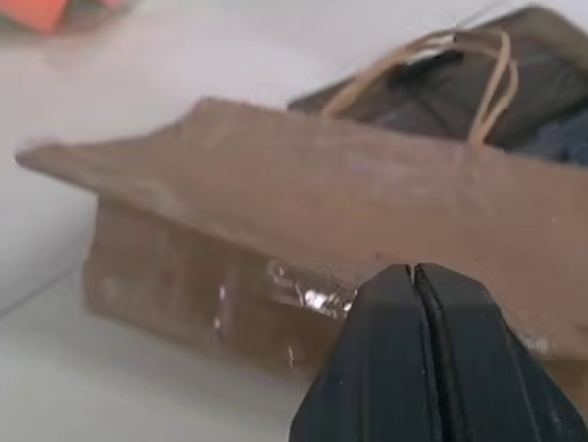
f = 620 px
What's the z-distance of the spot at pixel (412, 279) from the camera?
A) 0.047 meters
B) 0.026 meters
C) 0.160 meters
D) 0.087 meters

D) 0.087 meters

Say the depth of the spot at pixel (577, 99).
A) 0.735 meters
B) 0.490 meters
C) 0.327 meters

C) 0.327 meters

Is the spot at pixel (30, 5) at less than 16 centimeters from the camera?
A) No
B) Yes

A) No

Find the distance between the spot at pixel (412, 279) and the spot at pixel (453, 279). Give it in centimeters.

0.6 centimeters

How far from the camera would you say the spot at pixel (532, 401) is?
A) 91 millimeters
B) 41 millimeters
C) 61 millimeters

C) 61 millimeters

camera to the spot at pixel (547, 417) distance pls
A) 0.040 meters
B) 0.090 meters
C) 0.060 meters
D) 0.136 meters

C) 0.060 meters

